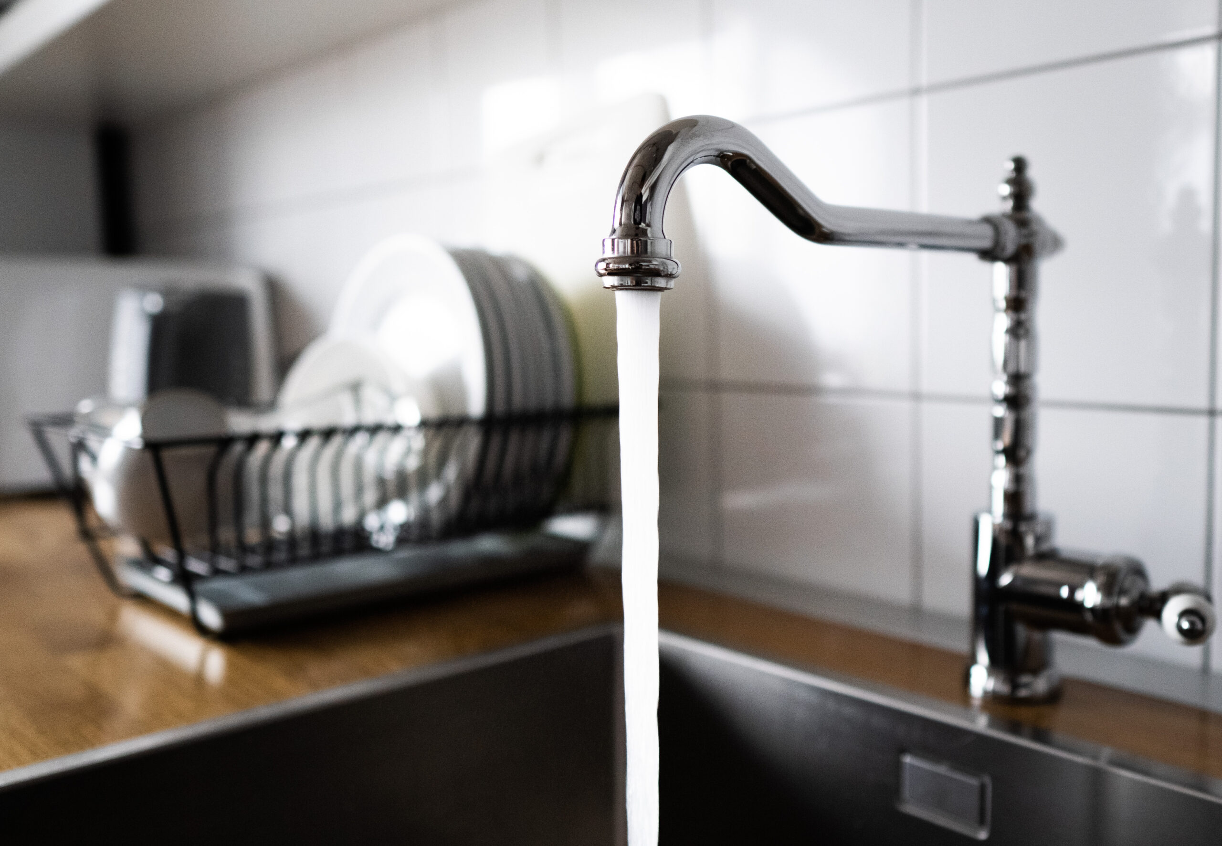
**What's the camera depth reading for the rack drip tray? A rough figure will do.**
113 centimetres, roughly.

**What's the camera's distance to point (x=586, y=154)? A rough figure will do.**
I'd say 121 centimetres.

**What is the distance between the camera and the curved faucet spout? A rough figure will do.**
Estimated at 82 centimetres.

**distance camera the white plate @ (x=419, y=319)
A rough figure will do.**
122 centimetres.

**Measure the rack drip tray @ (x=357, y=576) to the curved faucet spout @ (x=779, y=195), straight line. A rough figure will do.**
Approximately 46 centimetres.

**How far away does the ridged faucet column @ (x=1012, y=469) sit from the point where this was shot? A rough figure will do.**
The depth is 92 centimetres.

